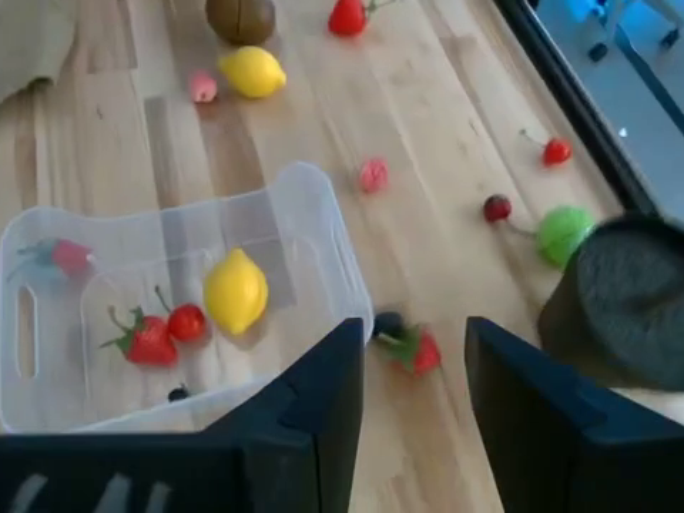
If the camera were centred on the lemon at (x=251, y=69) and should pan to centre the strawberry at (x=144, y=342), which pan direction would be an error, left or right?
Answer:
right
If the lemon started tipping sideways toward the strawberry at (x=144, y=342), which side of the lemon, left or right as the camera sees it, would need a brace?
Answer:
left
